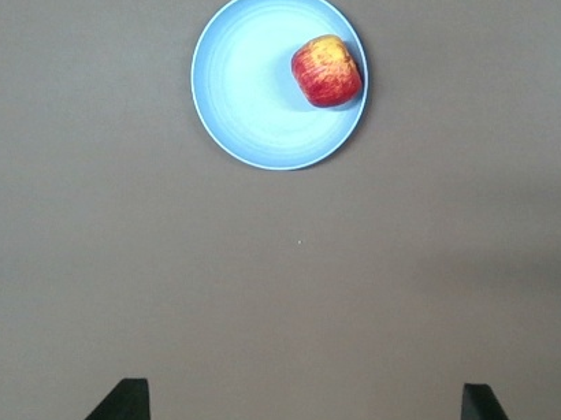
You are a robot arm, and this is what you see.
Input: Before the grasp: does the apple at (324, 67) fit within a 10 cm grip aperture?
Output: yes
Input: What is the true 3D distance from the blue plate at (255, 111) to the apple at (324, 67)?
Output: Around 12.1 cm, point to point.
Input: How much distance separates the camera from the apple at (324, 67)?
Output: The camera is 53.4 cm from the apple at (324, 67).
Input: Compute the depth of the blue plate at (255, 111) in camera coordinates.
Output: Around 61.7 cm.
